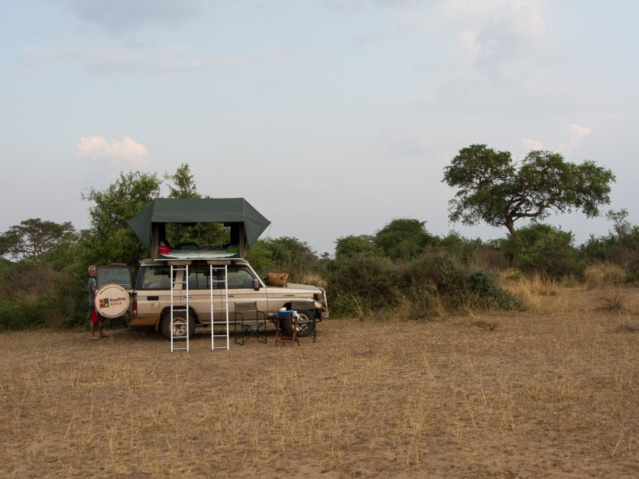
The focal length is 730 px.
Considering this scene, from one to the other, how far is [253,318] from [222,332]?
1.18 metres

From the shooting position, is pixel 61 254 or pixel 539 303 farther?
pixel 61 254

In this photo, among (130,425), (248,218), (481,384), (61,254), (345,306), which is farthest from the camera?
(61,254)

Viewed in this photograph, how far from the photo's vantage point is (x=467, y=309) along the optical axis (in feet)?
57.5

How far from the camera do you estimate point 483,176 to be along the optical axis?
38439 mm

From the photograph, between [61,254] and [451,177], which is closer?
[61,254]

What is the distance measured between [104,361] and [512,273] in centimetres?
1702

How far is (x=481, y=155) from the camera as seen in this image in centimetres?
3821

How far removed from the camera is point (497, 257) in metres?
32.1

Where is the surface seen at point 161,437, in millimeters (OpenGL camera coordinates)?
(-1469, -1848, -6981)

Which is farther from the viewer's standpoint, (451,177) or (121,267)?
(451,177)

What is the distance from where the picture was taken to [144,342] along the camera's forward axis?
578 inches

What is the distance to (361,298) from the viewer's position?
18721 millimetres

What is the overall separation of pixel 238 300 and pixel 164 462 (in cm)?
842

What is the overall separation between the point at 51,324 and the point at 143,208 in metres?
3.74

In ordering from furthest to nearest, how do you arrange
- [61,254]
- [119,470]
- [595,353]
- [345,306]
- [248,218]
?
[61,254] → [345,306] → [248,218] → [595,353] → [119,470]

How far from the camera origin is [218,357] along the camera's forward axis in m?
12.4

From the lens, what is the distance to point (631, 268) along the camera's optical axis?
26.0 m

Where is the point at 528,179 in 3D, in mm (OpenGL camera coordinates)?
(10665, 3039, -36969)

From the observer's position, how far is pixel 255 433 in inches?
275

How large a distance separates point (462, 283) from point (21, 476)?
13.8 meters

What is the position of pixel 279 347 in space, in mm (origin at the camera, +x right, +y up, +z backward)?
(-714, -1945, -13271)

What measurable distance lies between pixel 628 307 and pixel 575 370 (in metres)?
8.72
